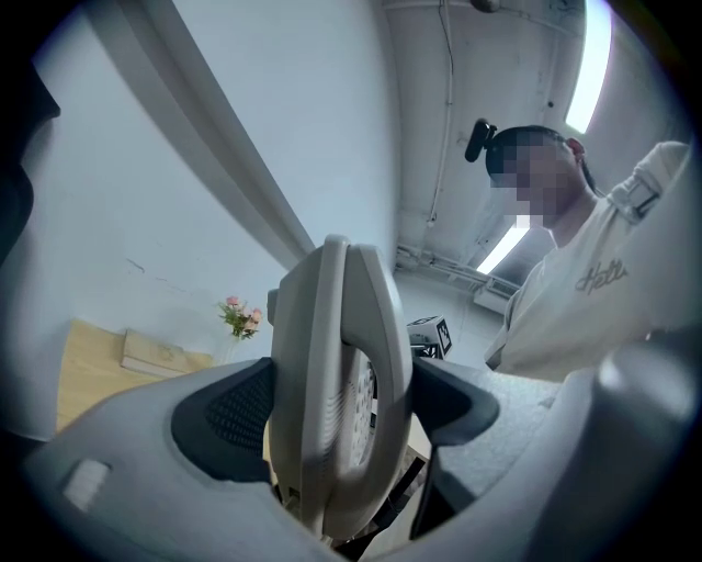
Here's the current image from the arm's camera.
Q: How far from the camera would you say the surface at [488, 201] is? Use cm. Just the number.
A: 160.2
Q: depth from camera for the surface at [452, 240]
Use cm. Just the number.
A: 240.5
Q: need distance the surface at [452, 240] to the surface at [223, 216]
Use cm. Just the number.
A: 287.8
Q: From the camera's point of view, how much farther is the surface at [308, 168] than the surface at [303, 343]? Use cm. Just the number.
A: 53.8
